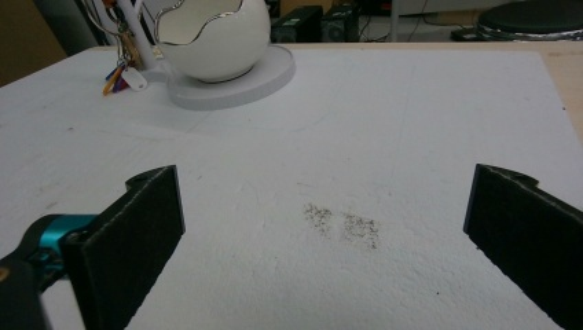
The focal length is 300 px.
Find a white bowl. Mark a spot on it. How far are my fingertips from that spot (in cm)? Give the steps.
Where the fingertips would meet: pixel (315, 182), depth ≈ 11.2 cm
White bowl: pixel (211, 30), depth ≈ 29.6 cm
Forward = object depth − fingertip depth = 29.6 − 11.2 = 18.4 cm
Right of the fingertips ≈ -8.9 cm
Down from the fingertips ≈ -13.9 cm
Straight-line distance = √(forward² + right² + down²) = √(18.4² + (-8.9)² + (-13.9)²) = 24.7 cm
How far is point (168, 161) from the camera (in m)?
0.272
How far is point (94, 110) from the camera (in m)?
0.384
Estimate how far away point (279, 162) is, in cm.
24.7
